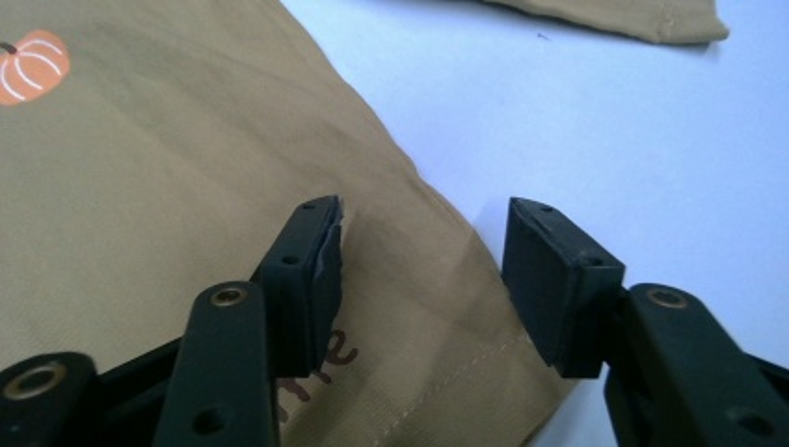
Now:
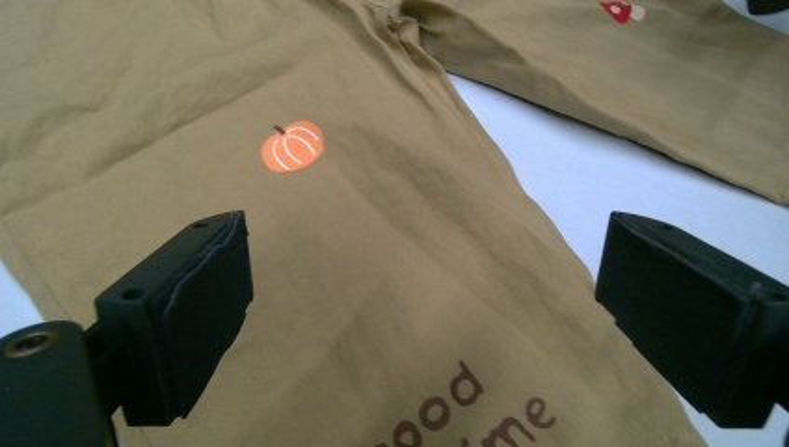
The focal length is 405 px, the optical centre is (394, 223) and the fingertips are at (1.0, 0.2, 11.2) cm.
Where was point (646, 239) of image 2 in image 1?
[524, 219]
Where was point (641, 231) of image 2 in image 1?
[524, 213]
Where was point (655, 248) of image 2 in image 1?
[528, 226]
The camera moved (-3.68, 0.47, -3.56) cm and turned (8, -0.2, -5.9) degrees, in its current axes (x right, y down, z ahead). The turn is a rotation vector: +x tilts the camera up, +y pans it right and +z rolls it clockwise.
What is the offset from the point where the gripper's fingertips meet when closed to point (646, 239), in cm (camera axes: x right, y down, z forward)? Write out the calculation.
In image 1: (524, 219)
Lens distortion: small
With the camera's turn undone = (524, 219) rotated by (-8, 0.2, 5.9) degrees = (524, 289)
Shift in x = 524 - 646 = -122 px
Pixels from centre = 524 - 394 = 130 px
Depth = (focal length × move right - pixels from centre × move ahead) / shift = (405 × (-3.68) - 130 × (-3.56)) / (-122) = (-1490.4 - (-462.8)) / (-122) = -1027.6 / (-122) = 8.4 cm
Right of the camera = (x - centre x) × depth / focal length = (646 - 394) × 8.4 / 405 = 5.2 cm
Down from the camera = (y - centre y) × depth / focal length = (239 - 223) × 8.4 / 405 = 0.3 cm
Offset = (right, down, depth) - fingertips = (5.2, 0.3, 8.4) - (1.0, 0.2, 11.2) = (4.2, 0.1, -2.8) cm
Would closing now pinch that exact spot? maybe
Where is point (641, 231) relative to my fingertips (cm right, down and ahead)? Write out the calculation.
In image 1: (524, 213)
Lens distortion: small
With the camera's turn undone = (524, 213) rotated by (-8, 0.2, 5.9) degrees = (524, 283)
Shift in x = 524 - 641 = -117 px
Pixels from centre = 524 - 394 = 130 px
Depth = (focal length × move right - pixels from centre × move ahead) / shift = (405 × (-3.68) - 130 × (-3.56)) / (-117) = (-1490.4 - (-462.8)) / (-117) = -1027.6 / (-117) = 8.8 cm
Right of the camera = (x - centre x) × depth / focal length = (641 - 394) × 8.8 / 405 = 5.4 cm
Down from the camera = (y - centre y) × depth / focal length = (231 - 223) × 8.8 / 405 = 0.2 cm
Offset = (right, down, depth) - fingertips = (5.4, 0.2, 8.8) - (1.0, 0.2, 11.2) = (4.4, 0.0, -2.4) cm
Would closing now pinch that exact spot? maybe
